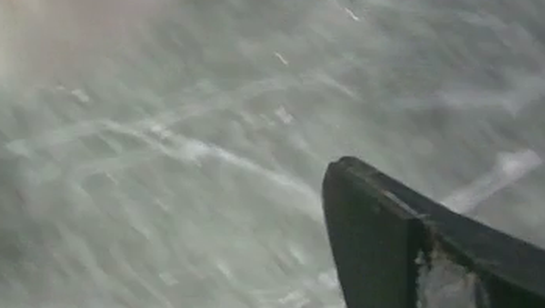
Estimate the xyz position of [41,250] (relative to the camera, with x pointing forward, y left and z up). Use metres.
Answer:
(0.441, 0.154, -0.065)

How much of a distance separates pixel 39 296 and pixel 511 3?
35.2cm

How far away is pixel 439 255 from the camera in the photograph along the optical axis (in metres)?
0.096

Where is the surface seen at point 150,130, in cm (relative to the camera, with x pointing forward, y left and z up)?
(45.2, 8.3, 1.6)

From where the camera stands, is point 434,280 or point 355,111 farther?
point 355,111

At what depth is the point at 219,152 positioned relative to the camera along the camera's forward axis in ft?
1.453

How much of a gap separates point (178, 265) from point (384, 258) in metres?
0.324

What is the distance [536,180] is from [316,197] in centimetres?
12.3

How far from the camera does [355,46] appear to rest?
0.450 metres

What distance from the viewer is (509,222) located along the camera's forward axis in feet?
1.355

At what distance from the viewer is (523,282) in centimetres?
8.2

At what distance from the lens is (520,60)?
43.4cm

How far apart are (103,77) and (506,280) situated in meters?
0.416

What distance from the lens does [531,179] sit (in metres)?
0.417

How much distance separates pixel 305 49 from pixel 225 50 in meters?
0.053

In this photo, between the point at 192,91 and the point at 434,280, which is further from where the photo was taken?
the point at 192,91

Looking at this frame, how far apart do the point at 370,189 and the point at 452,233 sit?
0.081 feet

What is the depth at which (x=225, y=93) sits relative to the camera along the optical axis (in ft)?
1.486

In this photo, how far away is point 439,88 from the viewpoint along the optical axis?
0.436 metres

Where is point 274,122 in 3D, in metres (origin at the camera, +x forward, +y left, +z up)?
(0.444, 0.001, 0.021)

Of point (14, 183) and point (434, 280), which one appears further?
point (14, 183)
